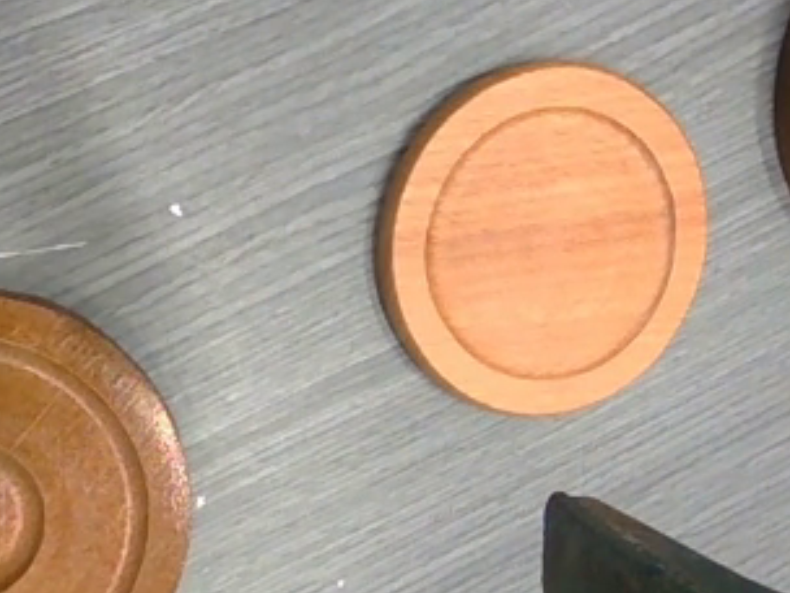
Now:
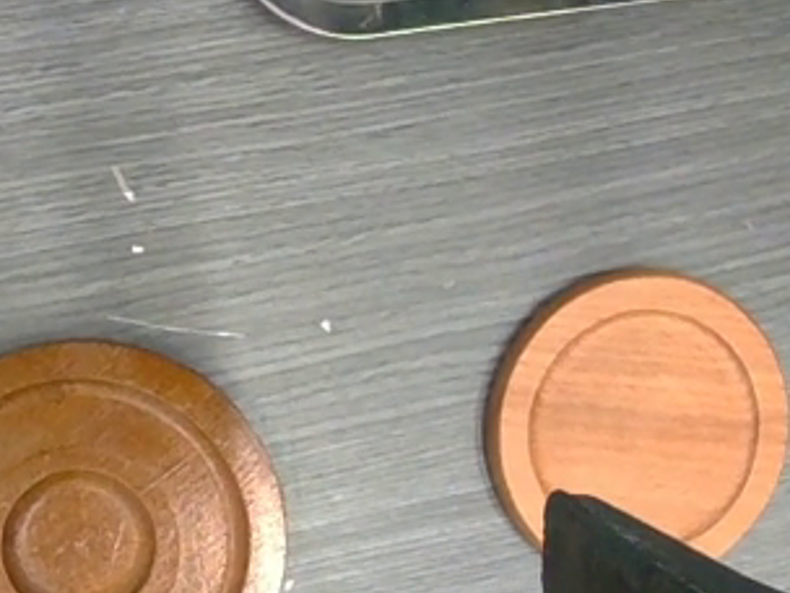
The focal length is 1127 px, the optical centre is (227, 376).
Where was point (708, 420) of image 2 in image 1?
[619, 217]
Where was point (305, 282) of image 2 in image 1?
[141, 165]
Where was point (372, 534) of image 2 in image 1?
[280, 425]
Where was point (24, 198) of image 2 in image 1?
out of view
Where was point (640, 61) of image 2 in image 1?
out of view
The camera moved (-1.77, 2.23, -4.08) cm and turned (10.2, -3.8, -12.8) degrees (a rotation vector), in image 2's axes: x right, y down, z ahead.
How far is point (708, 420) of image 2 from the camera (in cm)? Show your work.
In image 1: (619, 217)
Lens distortion: small
Corrected for the turn = (619, 217) rotated by (-10.2, 3.8, 12.8) degrees = (707, 517)
Parallax in y = 517 - 420 = 97 px
Pixels from centre = 517 - 376 = 141 px
Depth = (focal length * move down - pixels from centre * move ahead) / parallax = (1127 * 2.23 - 141 * (-4.08)) / 97 = (2513.21 - (-575.28)) / 97 = 3088.49 / 97 = 31.8 cm
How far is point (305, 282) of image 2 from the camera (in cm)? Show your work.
In image 1: (141, 165)
Lens distortion: small
Corrected for the turn = (141, 165) rotated by (-10.2, 3.8, 12.8) degrees = (242, 361)
Parallax in y = 361 - 282 = 79 px
Pixels from centre = 361 - 376 = -15 px
Depth = (focal length * move down - pixels from centre * move ahead) / parallax = (1127 * 2.23 - (-15) * (-4.08)) / 79 = (2513.21 - 61.2) / 79 = 2452.01 / 79 = 31.0 cm
